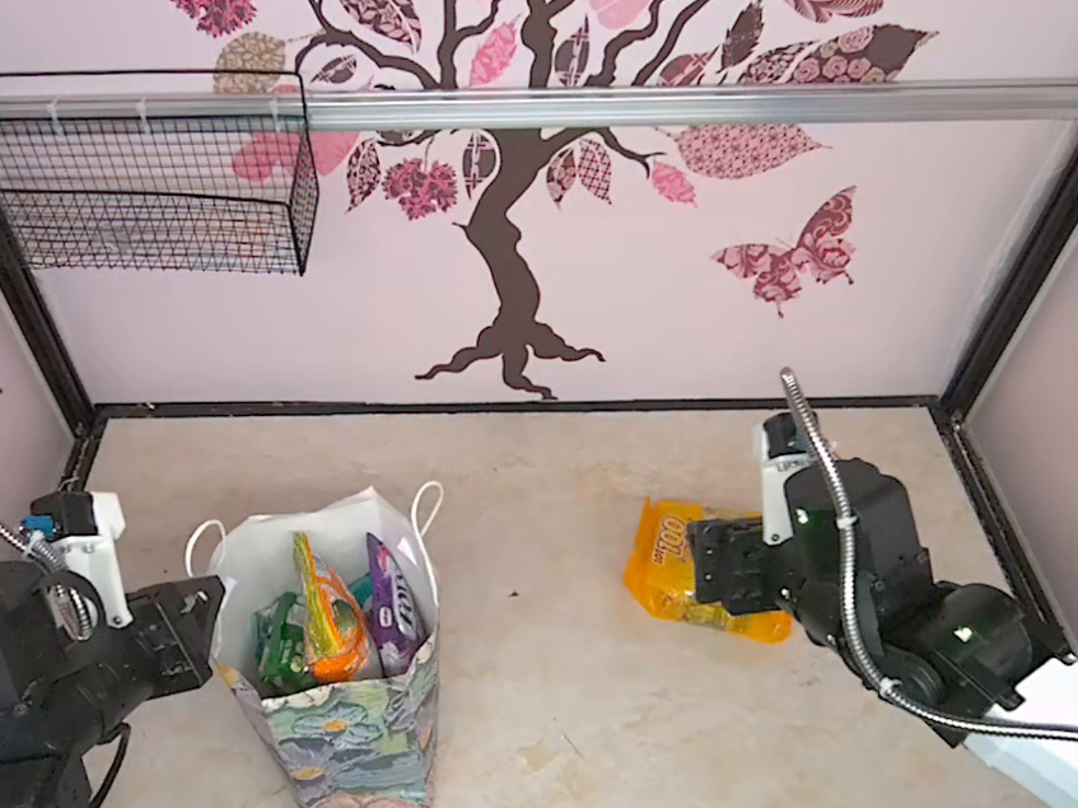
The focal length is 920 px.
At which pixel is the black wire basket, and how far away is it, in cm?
(50, 166), 95.6 cm
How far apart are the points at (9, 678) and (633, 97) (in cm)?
79.2
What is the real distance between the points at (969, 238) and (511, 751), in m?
0.83
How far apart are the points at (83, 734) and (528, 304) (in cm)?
79.6
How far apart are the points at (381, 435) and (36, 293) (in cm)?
44.3
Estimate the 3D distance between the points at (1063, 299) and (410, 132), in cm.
78.9
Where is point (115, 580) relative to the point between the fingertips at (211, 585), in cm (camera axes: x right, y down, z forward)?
-3.0, -1.4, -10.4
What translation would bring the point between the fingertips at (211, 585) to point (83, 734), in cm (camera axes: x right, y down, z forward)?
-2.8, 6.9, -15.7
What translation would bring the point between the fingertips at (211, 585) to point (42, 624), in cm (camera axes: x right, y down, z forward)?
-3.4, 0.1, -19.2
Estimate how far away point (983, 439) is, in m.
1.26
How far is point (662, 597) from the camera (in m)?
1.01
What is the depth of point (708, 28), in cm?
90.4
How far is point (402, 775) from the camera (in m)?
0.80
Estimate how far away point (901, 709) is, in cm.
50.6
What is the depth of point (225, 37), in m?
0.90
